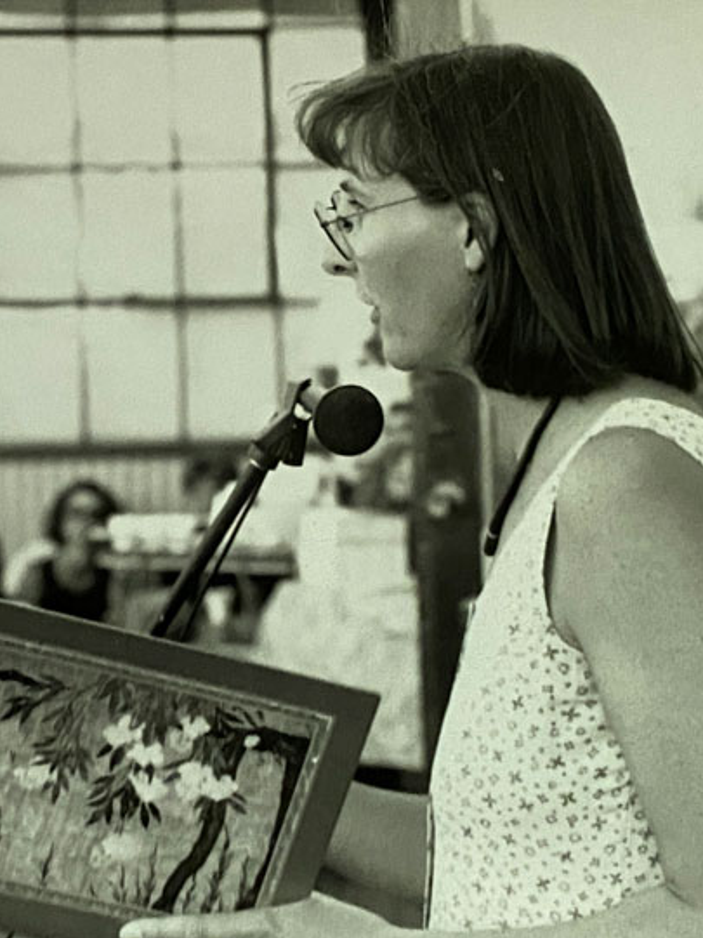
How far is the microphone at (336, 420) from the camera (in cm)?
147.4
